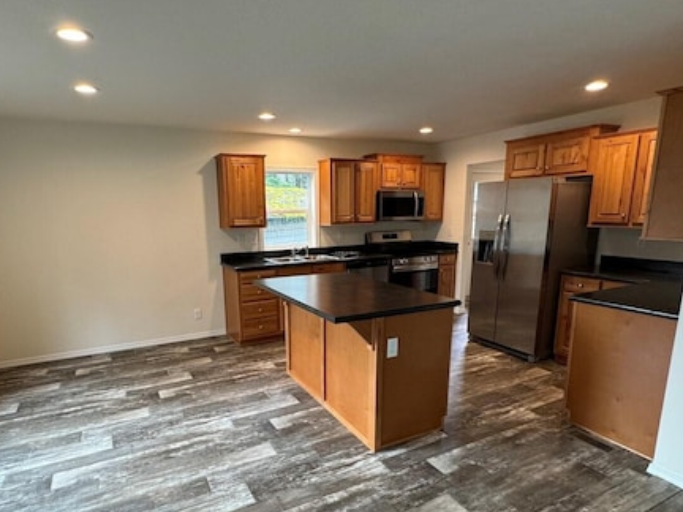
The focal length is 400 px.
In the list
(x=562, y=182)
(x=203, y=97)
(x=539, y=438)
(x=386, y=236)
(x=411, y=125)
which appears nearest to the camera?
(x=539, y=438)

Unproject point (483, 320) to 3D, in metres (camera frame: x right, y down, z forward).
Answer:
(1.58, 0.75, 4.66)

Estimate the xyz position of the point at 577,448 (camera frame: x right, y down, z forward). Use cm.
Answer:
(154, 127, 267)

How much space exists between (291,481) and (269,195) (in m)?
3.82

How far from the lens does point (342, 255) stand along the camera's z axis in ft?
18.4

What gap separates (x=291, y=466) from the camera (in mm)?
2359

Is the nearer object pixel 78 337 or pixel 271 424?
pixel 271 424

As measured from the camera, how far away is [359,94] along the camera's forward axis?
3479 mm

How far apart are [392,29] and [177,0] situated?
109 centimetres

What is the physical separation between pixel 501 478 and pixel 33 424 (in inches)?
130

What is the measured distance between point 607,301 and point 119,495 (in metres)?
3.24

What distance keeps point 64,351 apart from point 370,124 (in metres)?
4.27

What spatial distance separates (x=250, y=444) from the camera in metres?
2.58

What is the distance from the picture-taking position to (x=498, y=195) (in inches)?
175

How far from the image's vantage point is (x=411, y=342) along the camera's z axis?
2.67 metres

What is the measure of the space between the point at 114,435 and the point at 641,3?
3947mm

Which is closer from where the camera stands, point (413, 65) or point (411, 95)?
point (413, 65)

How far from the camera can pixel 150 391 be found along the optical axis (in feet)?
11.0

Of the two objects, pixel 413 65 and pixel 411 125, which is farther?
pixel 411 125

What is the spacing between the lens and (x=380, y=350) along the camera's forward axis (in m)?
2.53

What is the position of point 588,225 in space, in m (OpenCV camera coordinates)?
(2.42, -0.27, 4.24)

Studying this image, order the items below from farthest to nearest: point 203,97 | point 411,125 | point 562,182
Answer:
point 411,125 → point 562,182 → point 203,97

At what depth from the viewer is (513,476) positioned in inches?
92.2
